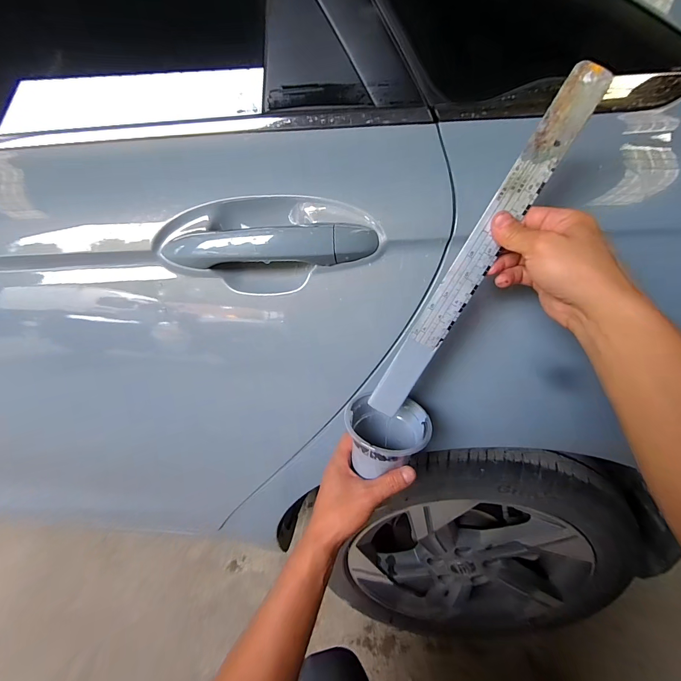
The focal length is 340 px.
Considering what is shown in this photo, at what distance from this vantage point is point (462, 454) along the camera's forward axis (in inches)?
21.29

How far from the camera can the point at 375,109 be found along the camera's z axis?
1.310 ft

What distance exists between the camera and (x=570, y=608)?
2.263ft

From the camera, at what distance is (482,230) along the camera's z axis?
1.022 ft

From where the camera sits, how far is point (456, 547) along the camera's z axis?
66.3 cm

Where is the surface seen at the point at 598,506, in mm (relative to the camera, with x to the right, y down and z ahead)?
(404, 261, 531)

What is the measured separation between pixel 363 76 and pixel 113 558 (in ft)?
4.237

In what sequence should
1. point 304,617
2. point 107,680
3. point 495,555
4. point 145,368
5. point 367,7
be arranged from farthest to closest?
point 145,368 > point 107,680 > point 495,555 > point 367,7 > point 304,617

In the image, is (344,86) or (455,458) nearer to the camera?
(344,86)

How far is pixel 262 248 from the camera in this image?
1.200ft

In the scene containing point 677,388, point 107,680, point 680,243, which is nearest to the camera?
point 677,388

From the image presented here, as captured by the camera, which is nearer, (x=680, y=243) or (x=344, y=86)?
(x=344, y=86)

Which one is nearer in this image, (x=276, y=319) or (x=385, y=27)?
(x=385, y=27)

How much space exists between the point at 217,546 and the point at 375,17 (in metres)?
1.239

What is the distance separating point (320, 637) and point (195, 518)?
2.265 ft

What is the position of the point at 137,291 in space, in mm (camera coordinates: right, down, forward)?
(-685, -166, 1141)

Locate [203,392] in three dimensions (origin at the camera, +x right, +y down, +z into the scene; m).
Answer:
(-0.562, 0.215, 1.389)

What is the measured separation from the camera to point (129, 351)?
121.8cm

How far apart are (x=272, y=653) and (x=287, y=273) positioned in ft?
1.243

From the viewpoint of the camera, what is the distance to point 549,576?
0.720m

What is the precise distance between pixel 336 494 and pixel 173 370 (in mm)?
1158

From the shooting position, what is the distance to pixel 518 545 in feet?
2.021

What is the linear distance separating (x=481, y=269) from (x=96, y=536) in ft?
4.175
